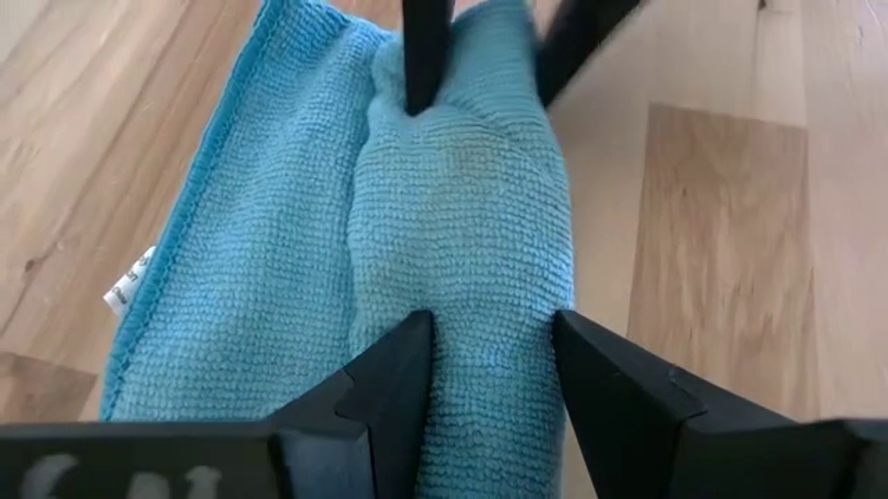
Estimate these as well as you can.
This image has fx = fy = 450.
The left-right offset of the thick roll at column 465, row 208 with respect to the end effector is 0.006 m to the left.
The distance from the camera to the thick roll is 0.114 m.
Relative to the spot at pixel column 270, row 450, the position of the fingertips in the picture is higher.
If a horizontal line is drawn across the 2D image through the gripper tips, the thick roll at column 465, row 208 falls above it.
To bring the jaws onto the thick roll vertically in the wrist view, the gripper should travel 0.027 m up.
